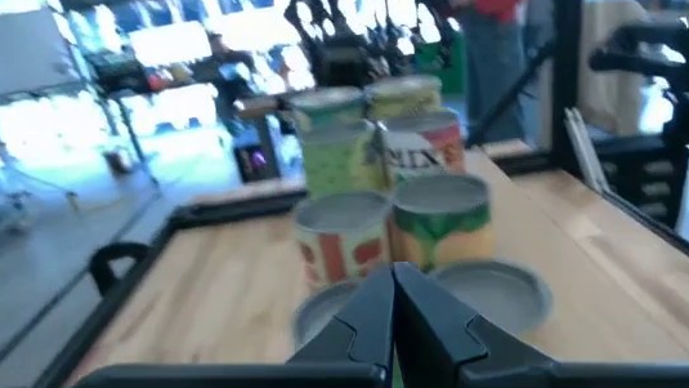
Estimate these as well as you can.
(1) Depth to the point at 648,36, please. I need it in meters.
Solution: 0.801 m
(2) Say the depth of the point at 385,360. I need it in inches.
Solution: 2.4 in
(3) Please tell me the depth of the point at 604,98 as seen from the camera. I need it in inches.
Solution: 84.4 in
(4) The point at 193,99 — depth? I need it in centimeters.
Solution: 395.6 cm
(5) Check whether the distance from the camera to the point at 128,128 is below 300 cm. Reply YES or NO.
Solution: NO
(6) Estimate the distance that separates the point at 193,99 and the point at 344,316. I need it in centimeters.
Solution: 422.7 cm
